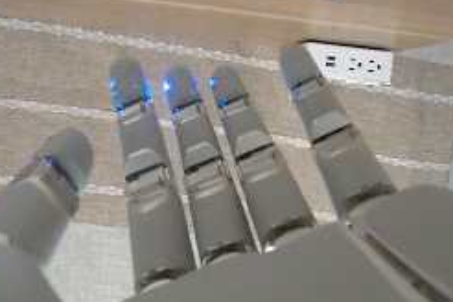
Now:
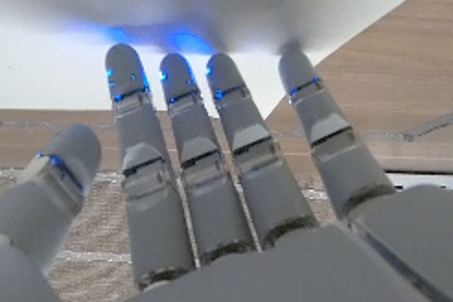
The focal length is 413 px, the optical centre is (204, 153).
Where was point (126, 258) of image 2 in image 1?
[71, 111]
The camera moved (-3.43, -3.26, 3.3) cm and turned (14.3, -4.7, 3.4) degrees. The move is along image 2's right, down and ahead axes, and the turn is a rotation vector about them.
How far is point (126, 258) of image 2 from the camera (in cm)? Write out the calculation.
Same point in image 1: (71, 111)
Lens distortion: small, but non-square pixels can throw off triangulation
Depth by eye ≈ 62.0 cm
